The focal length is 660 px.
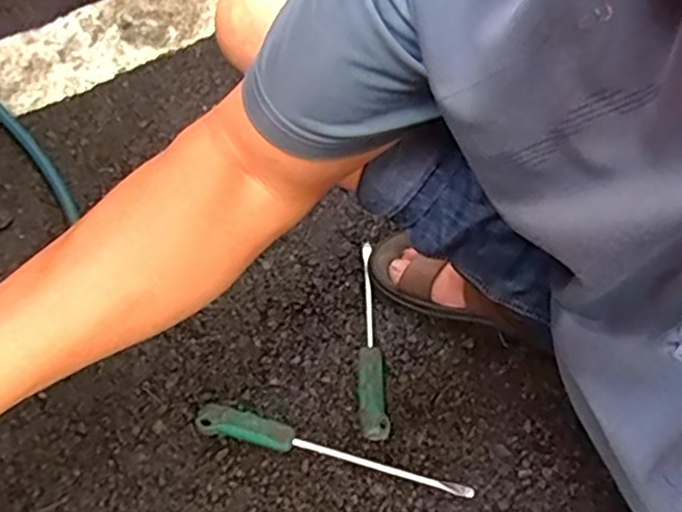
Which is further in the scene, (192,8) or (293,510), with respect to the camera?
(192,8)

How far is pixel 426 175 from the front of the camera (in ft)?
1.386

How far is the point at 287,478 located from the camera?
63.3 cm

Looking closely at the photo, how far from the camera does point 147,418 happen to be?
2.188ft

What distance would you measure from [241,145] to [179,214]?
5.3 cm

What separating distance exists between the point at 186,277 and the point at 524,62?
0.225 m

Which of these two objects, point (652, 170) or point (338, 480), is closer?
point (652, 170)

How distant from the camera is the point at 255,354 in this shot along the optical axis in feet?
2.297

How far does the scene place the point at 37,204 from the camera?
2.633 ft

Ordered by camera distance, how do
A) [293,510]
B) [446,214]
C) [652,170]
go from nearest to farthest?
[652,170]
[446,214]
[293,510]

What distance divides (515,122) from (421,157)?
0.529 feet

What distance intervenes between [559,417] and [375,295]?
230 mm

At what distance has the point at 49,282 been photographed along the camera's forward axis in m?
0.351

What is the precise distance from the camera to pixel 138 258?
0.366 meters

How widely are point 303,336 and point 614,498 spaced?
13.61 inches

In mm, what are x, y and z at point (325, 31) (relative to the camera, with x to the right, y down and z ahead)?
(-7, -105, 310)

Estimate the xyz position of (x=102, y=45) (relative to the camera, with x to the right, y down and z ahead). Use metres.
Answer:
(-0.332, -0.293, 0.942)

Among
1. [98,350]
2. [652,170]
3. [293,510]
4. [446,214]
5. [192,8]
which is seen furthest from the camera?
[192,8]

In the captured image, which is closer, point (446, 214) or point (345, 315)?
point (446, 214)

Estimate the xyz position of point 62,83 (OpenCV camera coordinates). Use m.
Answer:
(-0.369, -0.230, 0.903)

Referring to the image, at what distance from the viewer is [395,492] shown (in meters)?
0.623

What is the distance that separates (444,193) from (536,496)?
1.146ft

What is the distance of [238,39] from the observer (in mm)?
411
